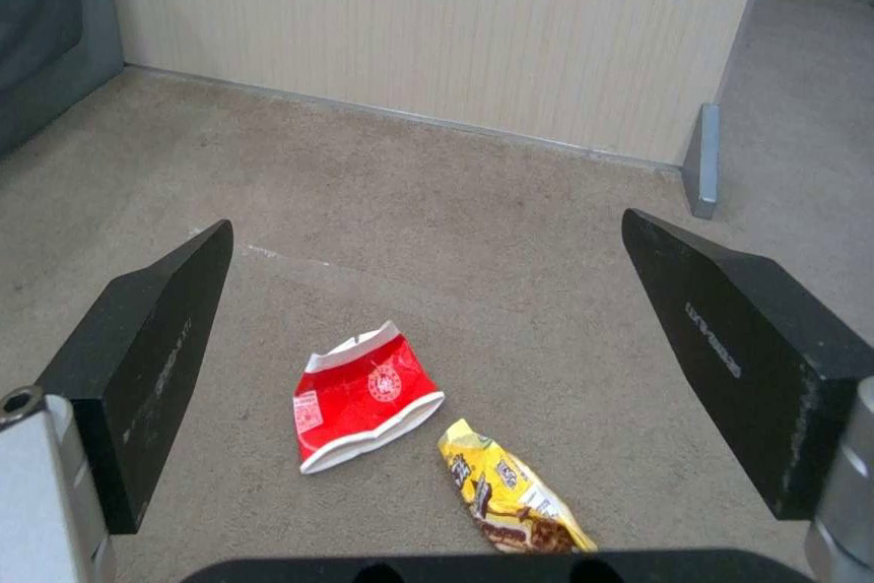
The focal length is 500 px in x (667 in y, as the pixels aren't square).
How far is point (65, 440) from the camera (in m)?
0.071
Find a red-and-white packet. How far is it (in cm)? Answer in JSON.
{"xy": [364, 393], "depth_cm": 56.4}
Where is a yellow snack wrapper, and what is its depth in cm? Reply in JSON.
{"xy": [520, 515], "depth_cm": 48.3}
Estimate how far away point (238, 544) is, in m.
0.462
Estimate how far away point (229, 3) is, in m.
1.053
